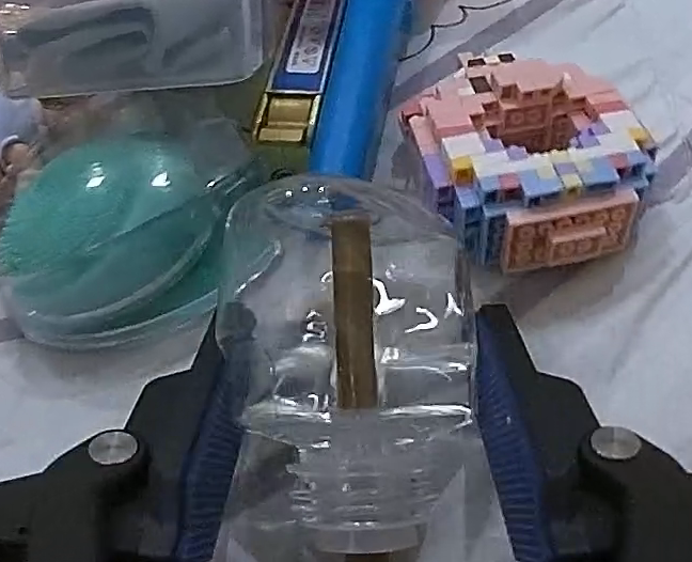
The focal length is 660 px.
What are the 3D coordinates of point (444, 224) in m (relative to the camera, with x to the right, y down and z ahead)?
(0.018, -0.010, 0.120)

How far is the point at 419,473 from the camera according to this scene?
100mm

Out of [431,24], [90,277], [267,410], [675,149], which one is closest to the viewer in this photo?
[267,410]

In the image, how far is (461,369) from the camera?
110 millimetres

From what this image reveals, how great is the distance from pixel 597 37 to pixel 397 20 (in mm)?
60

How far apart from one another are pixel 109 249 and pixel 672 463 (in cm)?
10.5

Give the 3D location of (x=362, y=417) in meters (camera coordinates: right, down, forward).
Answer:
(0.002, 0.021, 0.101)

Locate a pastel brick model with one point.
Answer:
(532, 166)

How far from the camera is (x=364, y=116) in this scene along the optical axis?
14.3 cm

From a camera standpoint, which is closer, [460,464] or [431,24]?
[460,464]

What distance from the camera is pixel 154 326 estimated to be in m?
0.13

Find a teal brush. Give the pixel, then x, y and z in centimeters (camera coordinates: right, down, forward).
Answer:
[105,251], at (-4.8, -0.5, 12.5)

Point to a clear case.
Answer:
(126, 27)

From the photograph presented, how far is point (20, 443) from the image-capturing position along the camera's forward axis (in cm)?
12.5

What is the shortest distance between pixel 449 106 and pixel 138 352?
84mm

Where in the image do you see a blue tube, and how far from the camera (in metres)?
(366, 59), 0.153 metres

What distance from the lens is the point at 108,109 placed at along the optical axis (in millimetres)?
135

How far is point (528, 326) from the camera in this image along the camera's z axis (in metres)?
0.13

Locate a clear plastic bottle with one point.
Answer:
(414, 283)

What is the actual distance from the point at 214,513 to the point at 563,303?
79mm

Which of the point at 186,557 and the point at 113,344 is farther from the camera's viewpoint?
the point at 113,344

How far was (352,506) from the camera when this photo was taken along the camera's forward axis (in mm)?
97
